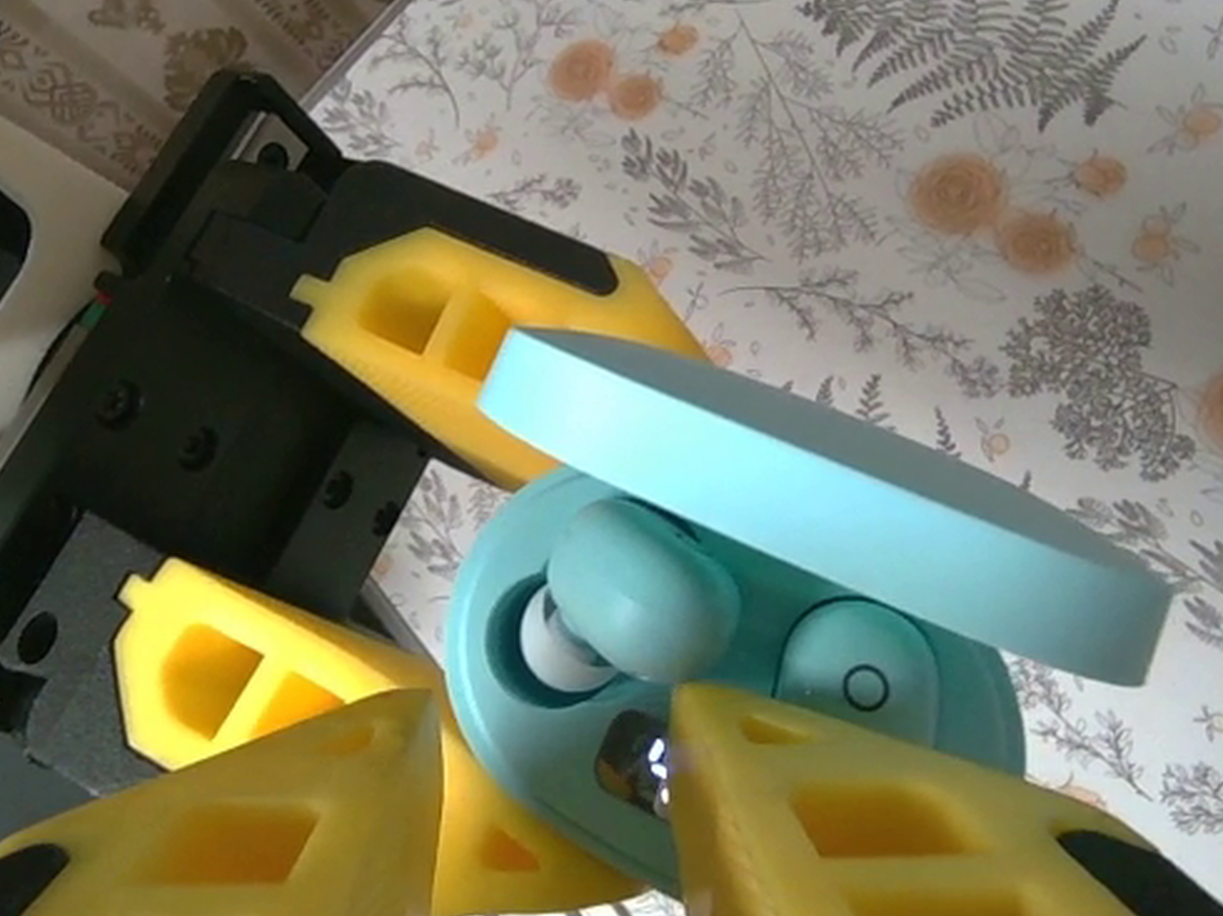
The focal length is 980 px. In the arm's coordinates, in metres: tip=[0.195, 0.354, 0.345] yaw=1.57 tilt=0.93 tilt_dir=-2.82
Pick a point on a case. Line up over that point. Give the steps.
Case: pixel (502, 764)
Spot straight below the gripper: (587, 734)
Gap right in the image ~ -0.010 m
Gap up in the image ~ -0.003 m
Image right, in the arm's axes = (cos(yaw), sin(yaw)) = (cos(1.57), sin(1.57)) = (0.001, 1.000)
Image up, in the arm's axes = (-sin(yaw), cos(yaw)) = (-1.000, 0.001)
Move = gap right * image right + gap up * image up = -0.010 * (0.001, 1.000) + (-0.003) * (-1.000, 0.001) = (0.003, -0.010) m
Target = tip + move = (0.195, 0.354) + (0.003, -0.010) = (0.198, 0.344) m
Distance to move = sqrt(0.003**2 + (-0.010)**2) = 0.010 m
Lined up already (within 0.02 m)? 0.010 < 0.02, so yes
